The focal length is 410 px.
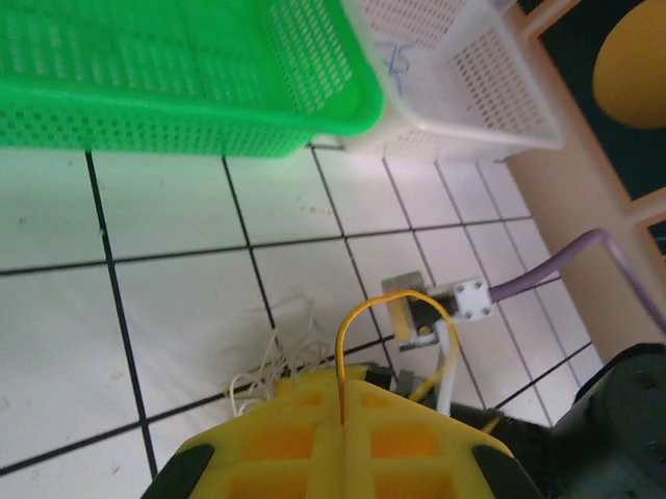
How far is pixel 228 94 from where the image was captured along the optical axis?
0.37 m

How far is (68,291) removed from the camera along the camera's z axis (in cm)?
23.9

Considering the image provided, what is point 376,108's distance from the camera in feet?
1.06

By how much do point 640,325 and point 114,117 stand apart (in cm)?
70.4

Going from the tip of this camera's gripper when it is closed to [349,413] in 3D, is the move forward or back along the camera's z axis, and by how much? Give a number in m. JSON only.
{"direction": "back", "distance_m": 0.019}

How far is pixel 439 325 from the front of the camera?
0.21m

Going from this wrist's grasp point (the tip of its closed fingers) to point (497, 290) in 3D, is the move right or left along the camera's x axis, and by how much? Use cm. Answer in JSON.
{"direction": "right", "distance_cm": 8.4}

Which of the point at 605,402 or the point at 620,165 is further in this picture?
the point at 620,165

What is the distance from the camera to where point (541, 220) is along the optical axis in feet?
2.24

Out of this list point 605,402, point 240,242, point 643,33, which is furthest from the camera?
point 643,33

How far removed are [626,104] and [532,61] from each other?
0.17 meters

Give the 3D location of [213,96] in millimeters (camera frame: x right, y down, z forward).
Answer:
(-102, -136, 357)

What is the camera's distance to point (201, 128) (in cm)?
26.4

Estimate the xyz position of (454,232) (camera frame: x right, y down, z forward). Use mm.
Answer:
(148, -23, 495)

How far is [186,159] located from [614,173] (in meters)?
0.61

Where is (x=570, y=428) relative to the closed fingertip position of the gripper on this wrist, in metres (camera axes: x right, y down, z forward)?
(0.100, 0.040, 0.078)

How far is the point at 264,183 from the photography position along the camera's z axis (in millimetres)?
356

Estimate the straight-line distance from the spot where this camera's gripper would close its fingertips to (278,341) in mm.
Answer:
216

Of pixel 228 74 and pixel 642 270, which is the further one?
pixel 642 270

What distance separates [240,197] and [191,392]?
15.6cm

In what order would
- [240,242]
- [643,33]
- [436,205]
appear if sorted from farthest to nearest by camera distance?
[643,33] > [436,205] > [240,242]

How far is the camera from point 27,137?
0.23 meters

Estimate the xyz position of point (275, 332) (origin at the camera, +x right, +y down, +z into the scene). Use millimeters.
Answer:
(-41, 59, 304)

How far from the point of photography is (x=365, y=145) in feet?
1.35

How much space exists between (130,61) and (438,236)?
346 mm

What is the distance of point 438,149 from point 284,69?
0.623 feet

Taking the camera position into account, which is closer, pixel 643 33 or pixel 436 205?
pixel 436 205
